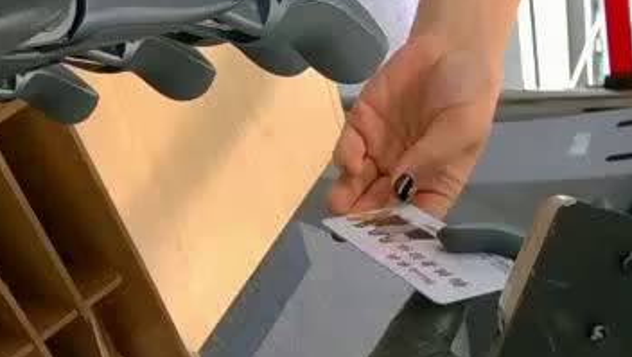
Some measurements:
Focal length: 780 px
What distance separates pixel (x=67, y=149) from pixel (x=122, y=313)?
Options: 17.7 cm | 9.1 cm
9.1 cm
What's the depth to pixel (x=139, y=210)?
Options: 19.4 cm | 49.7 cm | 31.0 cm
49.7 cm
I need to know which is nearer the camera, pixel (x=539, y=43) or pixel (x=67, y=149).
Options: pixel (x=67, y=149) | pixel (x=539, y=43)
pixel (x=67, y=149)
What depth does the camera see pixel (x=153, y=117) at?
Options: 50.9 cm | 31.3 cm
50.9 cm
Between pixel (x=43, y=343) and pixel (x=139, y=210), what's the distance?
Options: 2.0 cm | 20.3 cm | 9.4 cm | 4.4 cm
20.3 cm
Where along the depth axis is pixel (x=122, y=313), counting from the camera?
Options: 16.9 cm | 69.7 cm | 8.3 cm | 34.4 cm
34.4 cm
Estimate how far from the lens pixel (x=570, y=67) is.
Options: 158.8 cm | 324.8 cm | 77.6 cm
324.8 cm
Looking at this photo, what's the depth of pixel (x=43, y=343)?
Options: 30.0 cm | 55.7 cm
30.0 cm
